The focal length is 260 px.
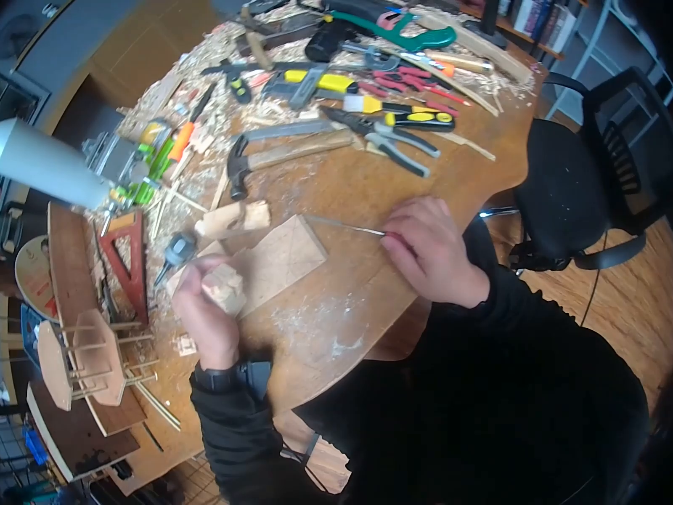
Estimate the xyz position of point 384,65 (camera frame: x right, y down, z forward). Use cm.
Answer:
(8.8, -31.2, 34.7)

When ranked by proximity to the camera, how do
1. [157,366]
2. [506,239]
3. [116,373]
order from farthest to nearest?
[506,239]
[157,366]
[116,373]

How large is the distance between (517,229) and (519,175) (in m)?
0.88

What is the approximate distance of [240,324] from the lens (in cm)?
32.9

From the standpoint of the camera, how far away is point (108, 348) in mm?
235

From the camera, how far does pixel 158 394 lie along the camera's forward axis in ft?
1.05

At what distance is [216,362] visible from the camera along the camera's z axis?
0.24 m

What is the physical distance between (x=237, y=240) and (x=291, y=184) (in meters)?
0.11

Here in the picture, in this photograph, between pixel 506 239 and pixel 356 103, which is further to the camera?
pixel 506 239

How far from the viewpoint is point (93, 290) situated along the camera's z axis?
396mm

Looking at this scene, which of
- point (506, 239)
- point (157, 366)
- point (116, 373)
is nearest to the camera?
point (116, 373)

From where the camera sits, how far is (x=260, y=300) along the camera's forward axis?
32.1 centimetres

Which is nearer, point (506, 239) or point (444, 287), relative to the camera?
point (444, 287)

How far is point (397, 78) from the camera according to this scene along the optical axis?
341 millimetres

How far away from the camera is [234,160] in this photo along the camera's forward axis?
0.35m

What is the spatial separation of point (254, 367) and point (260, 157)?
0.929 feet

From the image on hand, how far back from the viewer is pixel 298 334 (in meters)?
0.32

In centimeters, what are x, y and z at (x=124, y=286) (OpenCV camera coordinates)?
(-39.0, 6.2, 35.8)

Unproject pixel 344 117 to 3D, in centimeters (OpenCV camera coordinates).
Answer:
(1.5, -19.4, 33.8)

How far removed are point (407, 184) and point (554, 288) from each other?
3.642ft

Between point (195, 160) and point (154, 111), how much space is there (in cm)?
21.2

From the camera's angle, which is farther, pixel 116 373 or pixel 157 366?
pixel 157 366

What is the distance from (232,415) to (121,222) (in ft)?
1.26
